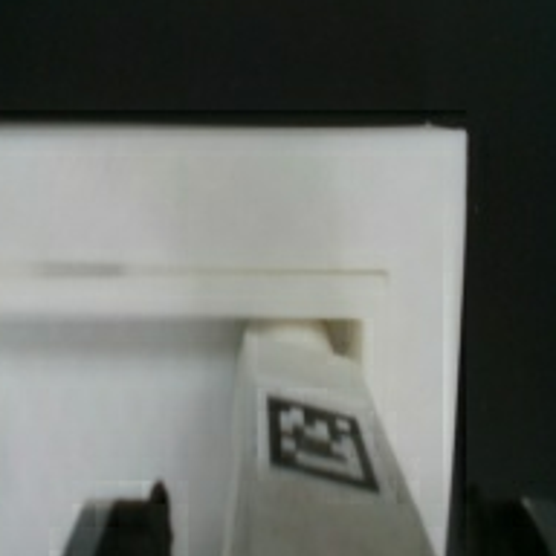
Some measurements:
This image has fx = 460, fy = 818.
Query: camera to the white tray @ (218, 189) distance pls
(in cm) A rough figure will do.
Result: 12 cm
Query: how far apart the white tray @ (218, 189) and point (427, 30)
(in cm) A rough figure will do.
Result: 7 cm
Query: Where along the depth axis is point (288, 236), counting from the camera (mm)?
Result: 120 mm
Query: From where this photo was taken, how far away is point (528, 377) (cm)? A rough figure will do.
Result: 16 cm
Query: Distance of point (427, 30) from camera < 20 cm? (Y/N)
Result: Y
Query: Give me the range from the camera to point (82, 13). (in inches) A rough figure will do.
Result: 5 in
